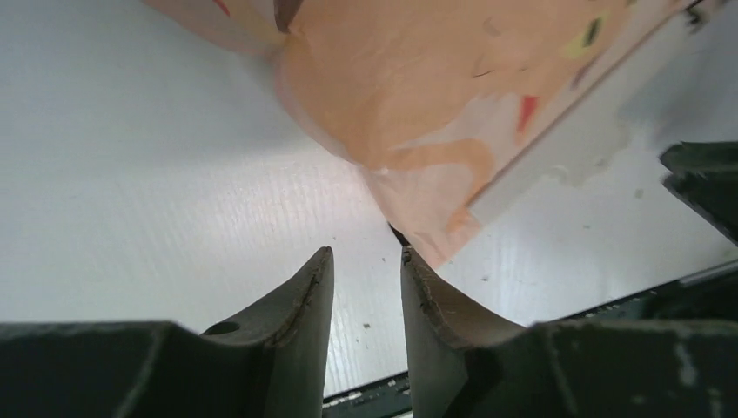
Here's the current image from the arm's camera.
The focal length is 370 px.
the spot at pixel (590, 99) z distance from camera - 22.0 centimeters
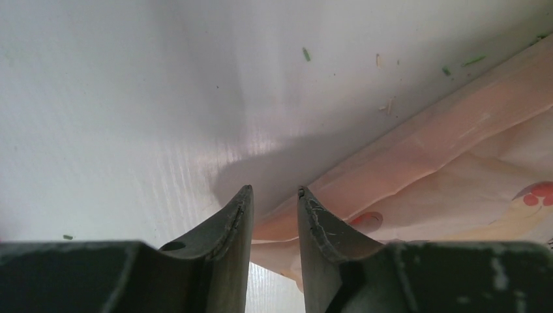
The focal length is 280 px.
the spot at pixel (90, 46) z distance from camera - 12.1 centimeters
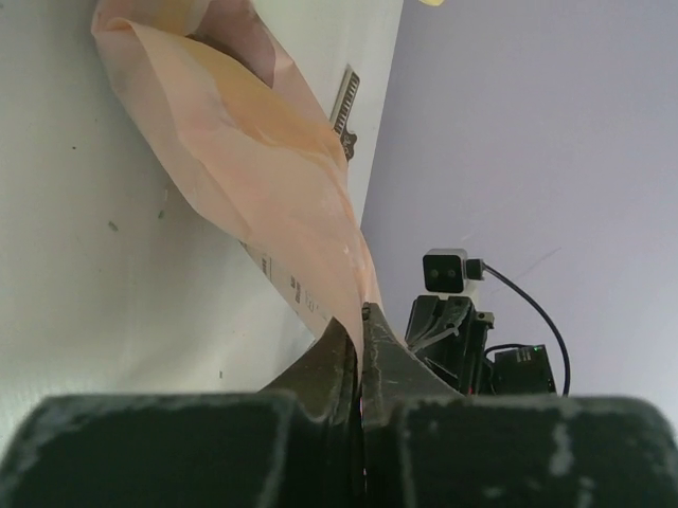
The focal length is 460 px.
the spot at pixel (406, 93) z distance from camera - 68.0 centimeters
